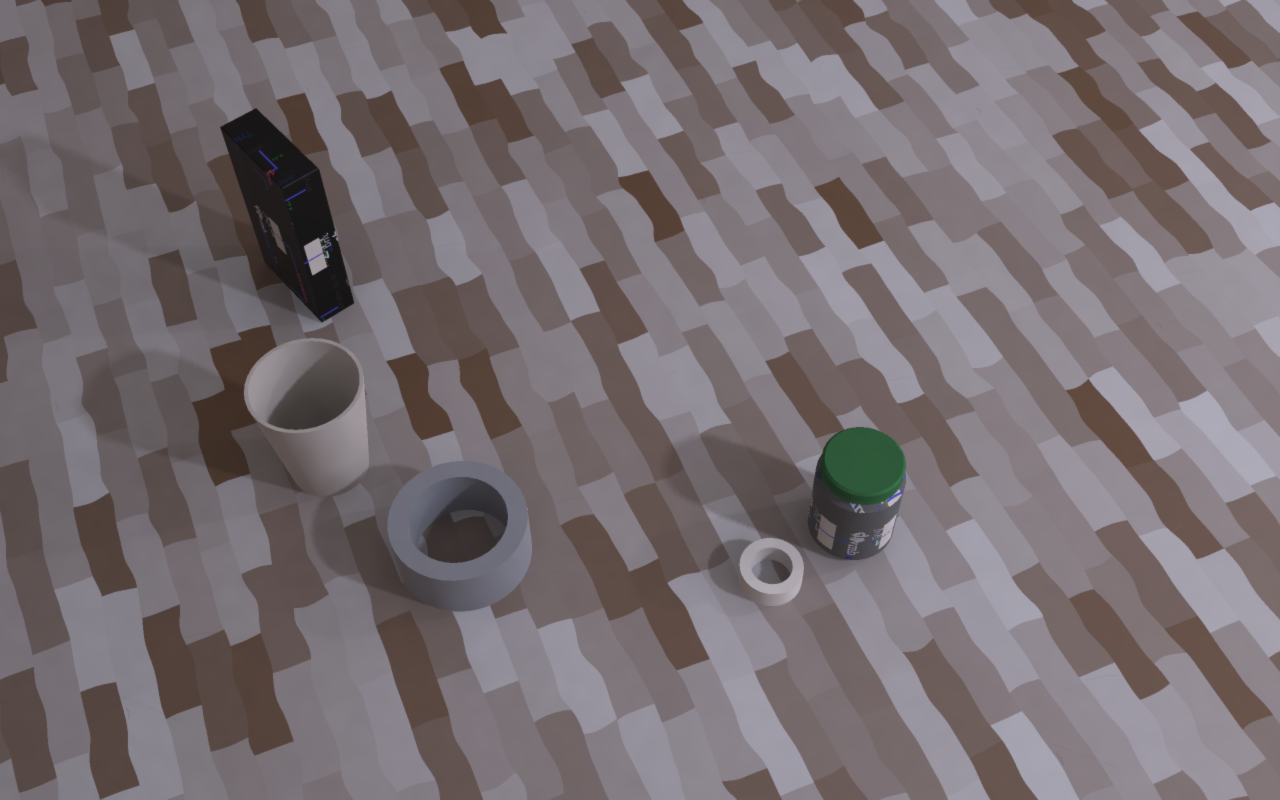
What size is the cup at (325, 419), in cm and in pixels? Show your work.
Physical size ≈ 12.4 cm
Edges: (278, 346), (363, 477)
Size in pixels = √((363 − 278)² + (477 − 346)²) = 156 px
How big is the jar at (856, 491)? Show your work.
Physical size ≈ 10.5 cm
Edges: (840, 557), (872, 429)
Size in pixels = √((872 − 840)² + (557 − 429)²) = 132 px
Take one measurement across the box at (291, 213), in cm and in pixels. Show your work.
Physical size ≈ 19.0 cm
Edges: (256, 108), (326, 319)
Size in pixels = √((326 − 256)² + (319 − 108)²) = 222 px
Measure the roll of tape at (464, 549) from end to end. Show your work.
Physical size ≈ 11.5 cm
Edges: (443, 463), (479, 608)
Size in pixels = √((479 − 443)² + (608 − 463)²) = 149 px
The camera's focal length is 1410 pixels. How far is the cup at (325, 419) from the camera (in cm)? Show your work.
Distance from the camera = focal length × physical size / size in pixels = 1410 × 12.4 / 156 = 112.1 cm
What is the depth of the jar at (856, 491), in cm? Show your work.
Distance from the camera = focal length × physical size / size in pixels = 1410 × 10.5 / 132 = 112.2 cm
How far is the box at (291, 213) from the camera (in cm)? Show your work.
Distance from the camera = focal length × physical size / size in pixels = 1410 × 19.0 / 222 = 120.7 cm
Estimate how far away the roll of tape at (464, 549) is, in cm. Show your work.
Distance from the camera = focal length × physical size / size in pixels = 1410 × 11.5 / 149 = 108.8 cm
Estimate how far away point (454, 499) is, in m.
1.11
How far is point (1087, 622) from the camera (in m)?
1.07
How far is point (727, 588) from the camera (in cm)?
108.5
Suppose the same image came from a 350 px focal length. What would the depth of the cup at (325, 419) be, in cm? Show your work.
Distance from the camera = focal length × physical size / size in pixels = 350 × 12.4 / 156 = 27.8 cm
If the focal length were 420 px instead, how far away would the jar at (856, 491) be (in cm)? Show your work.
Distance from the camera = focal length × physical size / size in pixels = 420 × 10.5 / 132 = 33.4 cm
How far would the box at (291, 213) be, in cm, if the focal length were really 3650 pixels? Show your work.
Distance from the camera = focal length × physical size / size in pixels = 3650 × 19.0 / 222 = 312.4 cm
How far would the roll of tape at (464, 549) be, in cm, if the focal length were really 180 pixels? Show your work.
Distance from the camera = focal length × physical size / size in pixels = 180 × 11.5 / 149 = 13.9 cm
